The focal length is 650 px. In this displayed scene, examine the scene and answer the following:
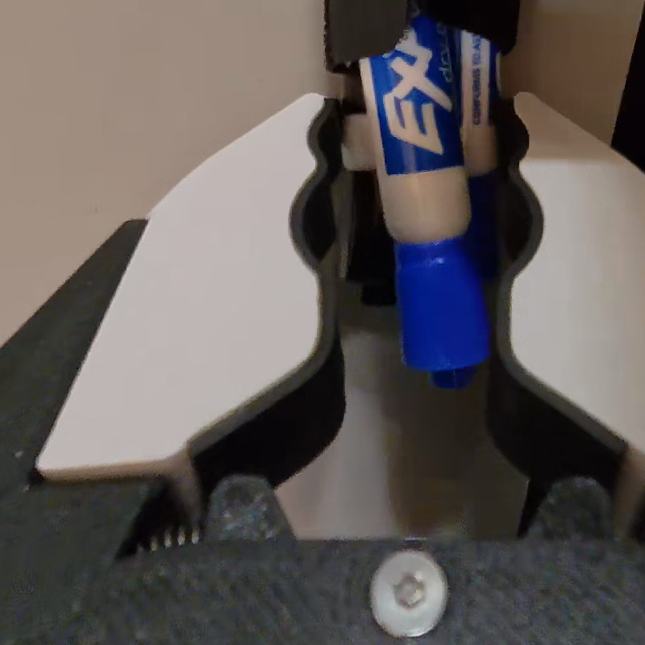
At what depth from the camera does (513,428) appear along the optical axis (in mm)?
77

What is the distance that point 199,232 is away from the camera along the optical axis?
9.5cm

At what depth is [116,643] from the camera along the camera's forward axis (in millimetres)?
58

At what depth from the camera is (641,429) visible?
0.067 m

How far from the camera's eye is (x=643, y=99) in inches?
8.08

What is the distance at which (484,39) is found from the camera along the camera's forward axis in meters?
0.108

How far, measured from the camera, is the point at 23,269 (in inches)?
6.21
